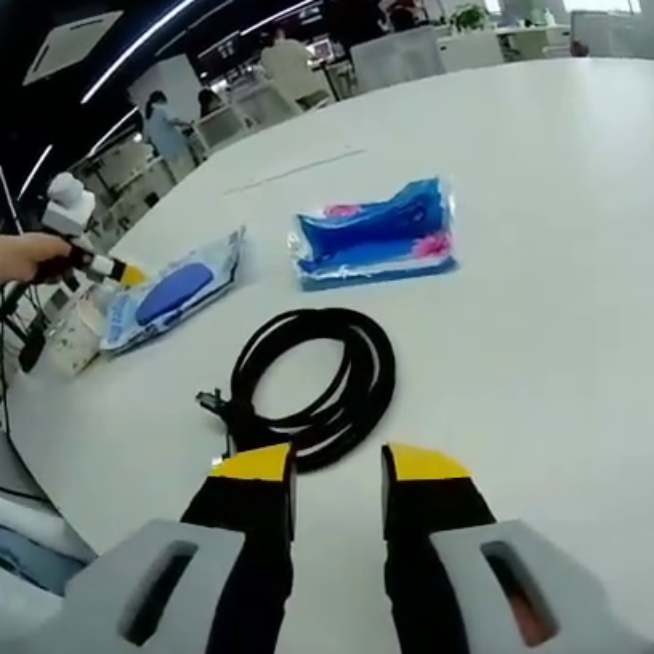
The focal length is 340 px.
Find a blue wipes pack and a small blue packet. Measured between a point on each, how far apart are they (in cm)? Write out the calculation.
Blue wipes pack: at (348, 244), depth ≈ 28.2 cm
Small blue packet: at (145, 311), depth ≈ 35.3 cm
Gap in the image plane ≈ 24.1 cm
Depth gap = 35.3 - 28.2 = 7.1 cm
Total distance = sqrt(gap in the image plane^2 + depth gap^2) = sqrt(24.1^2 + 7.1^2) = 25.1 cm
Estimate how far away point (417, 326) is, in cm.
20.4
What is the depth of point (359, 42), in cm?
208.1
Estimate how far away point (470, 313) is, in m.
0.193
